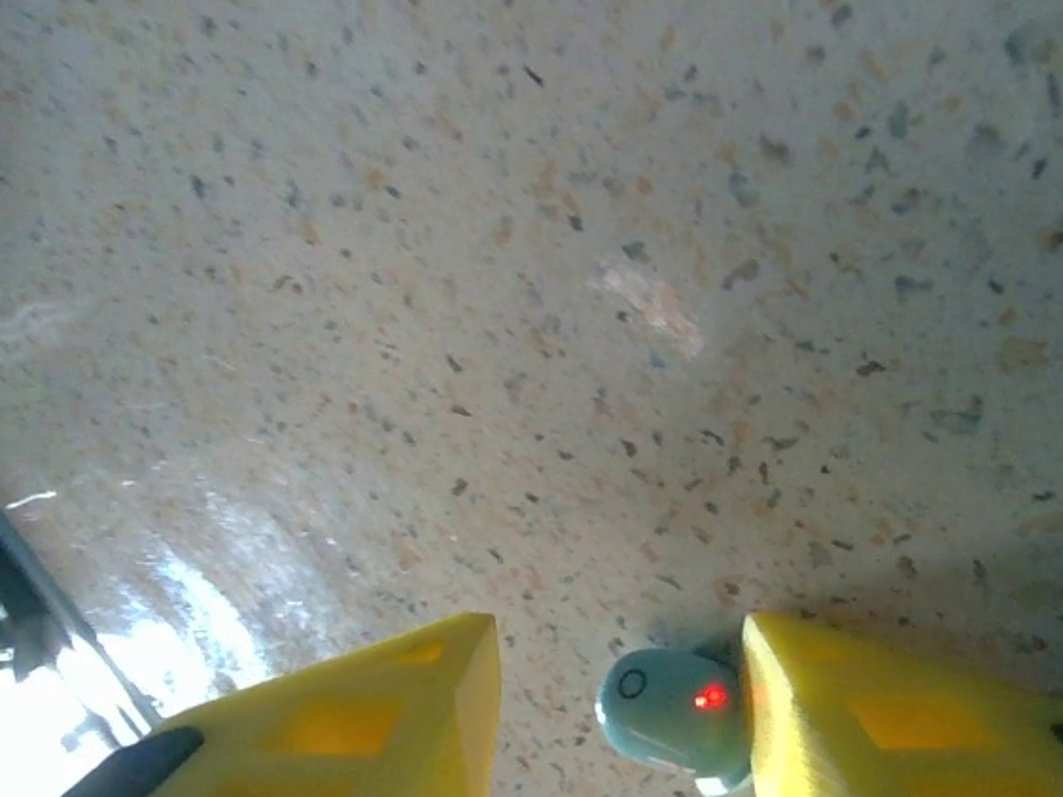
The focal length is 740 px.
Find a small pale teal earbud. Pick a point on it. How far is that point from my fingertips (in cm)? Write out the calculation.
Where the fingertips would meet: pixel (619, 650), depth ≈ 9.3 cm
Small pale teal earbud: pixel (670, 707), depth ≈ 9.8 cm
Forward = object depth - fingertip depth = 9.8 - 9.3 = 0.5 cm
Right of the fingertips ≈ 0.7 cm
Down from the fingertips ≈ 0.9 cm
Straight-line distance = sqrt(forward^2 + right^2 + down^2) = sqrt(0.5^2 + 0.7^2 + 0.9^2) = 1.2 cm
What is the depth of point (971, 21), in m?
0.06
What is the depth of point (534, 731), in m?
0.13
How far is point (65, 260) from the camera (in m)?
0.17
